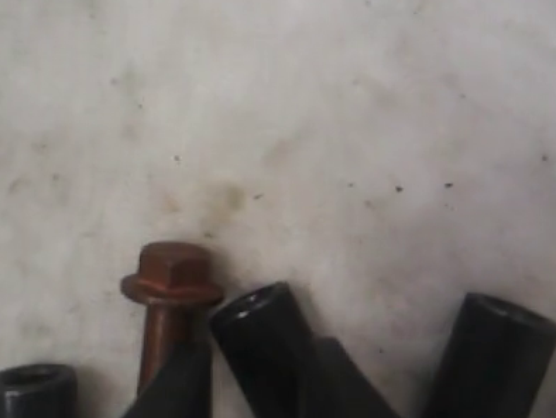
| the copper bolt located at (170, 291) camera depth | 13.0 cm |
| the black sleeve located at (250, 318) to the surface at (270, 321) straight line | 0.4 cm |
| depth of the surface at (377, 21) | 13.8 cm |
| measured depth of the black sleeve located at (250, 318) | 12.8 cm |
| camera range to the surface at (177, 379) | 9.8 cm |
| distance from camera to the surface at (270, 321) | 12.8 cm |
